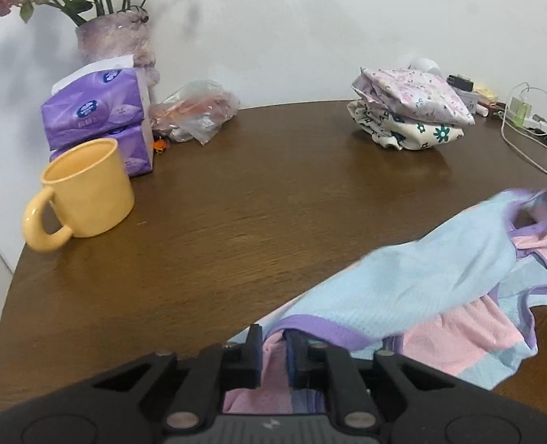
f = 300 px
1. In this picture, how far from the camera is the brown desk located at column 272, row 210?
0.306 m
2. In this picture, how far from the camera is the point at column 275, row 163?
0.387 m
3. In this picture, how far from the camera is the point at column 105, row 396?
0.057 m
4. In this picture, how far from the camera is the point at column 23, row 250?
0.273 m
